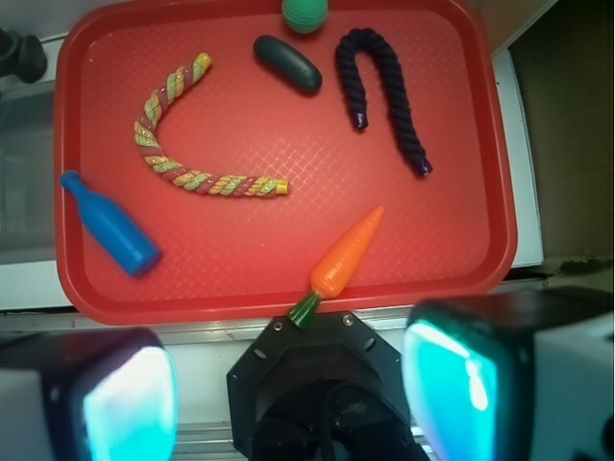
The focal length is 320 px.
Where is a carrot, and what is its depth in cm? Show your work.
Position in the image: (348, 254)
Edge pixels: (296, 325), (379, 207)
Apparent size = √((379 - 296)² + (325 - 207)²) = 144 px
True size ≈ 12.8 cm
Depth = focal length × true size / apparent size = 320 × 12.8 / 144 = 28.4 cm
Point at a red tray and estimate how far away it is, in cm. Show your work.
Position in the image: (86, 289)
Edge pixels: (54, 167), (503, 141)
Apparent size = √((503 - 54)² + (167 - 141)²) = 450 px
True size ≈ 41.3 cm
Depth = focal length × true size / apparent size = 320 × 41.3 / 450 = 29.4 cm
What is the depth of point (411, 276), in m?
0.29
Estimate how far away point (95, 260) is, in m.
0.28
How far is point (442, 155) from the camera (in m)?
0.30
